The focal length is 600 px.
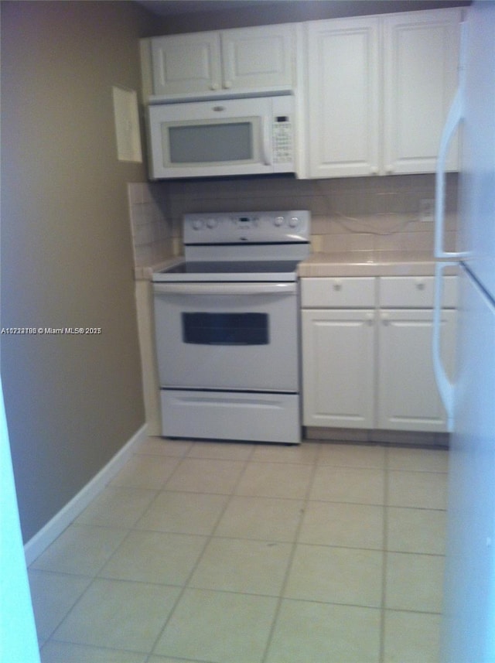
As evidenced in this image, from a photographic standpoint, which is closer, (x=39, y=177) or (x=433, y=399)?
(x=39, y=177)

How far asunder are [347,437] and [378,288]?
82 cm

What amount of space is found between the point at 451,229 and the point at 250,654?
242cm

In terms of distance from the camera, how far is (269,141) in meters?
3.04

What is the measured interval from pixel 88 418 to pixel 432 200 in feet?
7.00

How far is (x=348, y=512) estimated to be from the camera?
252cm

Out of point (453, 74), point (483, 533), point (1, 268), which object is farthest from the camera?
point (453, 74)

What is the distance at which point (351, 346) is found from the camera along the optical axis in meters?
3.01

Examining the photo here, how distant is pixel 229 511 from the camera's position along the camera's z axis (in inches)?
101

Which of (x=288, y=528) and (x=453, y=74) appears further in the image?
(x=453, y=74)

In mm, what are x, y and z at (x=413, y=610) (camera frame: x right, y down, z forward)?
(530, 891, 1925)

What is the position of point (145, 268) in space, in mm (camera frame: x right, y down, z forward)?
(-531, -331, 3146)

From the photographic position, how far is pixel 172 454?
10.3 ft

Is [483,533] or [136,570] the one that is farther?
[136,570]

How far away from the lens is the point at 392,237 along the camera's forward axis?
3385 mm

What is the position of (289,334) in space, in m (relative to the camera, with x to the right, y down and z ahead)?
(0.21, 0.02, 3.02)

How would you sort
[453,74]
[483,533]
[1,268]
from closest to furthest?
[483,533] < [1,268] < [453,74]

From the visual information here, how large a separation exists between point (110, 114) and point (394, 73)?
1.38 meters

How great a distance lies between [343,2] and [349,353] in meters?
1.82

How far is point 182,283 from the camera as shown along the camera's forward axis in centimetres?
306

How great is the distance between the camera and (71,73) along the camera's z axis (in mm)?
2500

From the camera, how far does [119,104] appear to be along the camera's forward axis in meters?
2.97

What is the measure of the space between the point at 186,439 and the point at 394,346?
1.22 m
